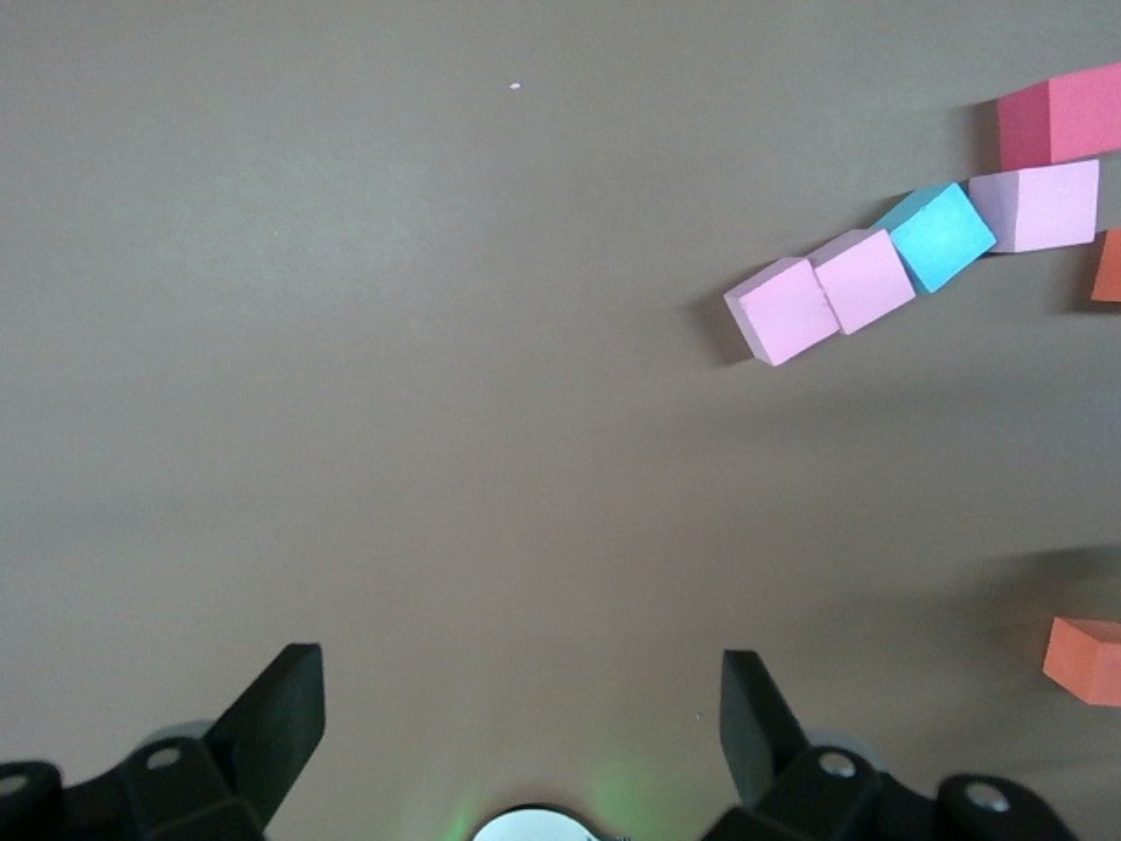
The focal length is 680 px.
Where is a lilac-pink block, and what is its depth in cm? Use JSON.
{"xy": [1037, 209], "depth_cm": 50.8}
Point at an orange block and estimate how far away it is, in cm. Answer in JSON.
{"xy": [1083, 649], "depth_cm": 61.8}
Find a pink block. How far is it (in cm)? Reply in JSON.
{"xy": [780, 307], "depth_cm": 52.8}
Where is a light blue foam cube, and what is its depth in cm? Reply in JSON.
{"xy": [936, 226], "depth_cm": 51.5}
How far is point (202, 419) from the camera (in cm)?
61.4
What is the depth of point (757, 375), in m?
0.60
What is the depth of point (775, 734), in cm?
11.6
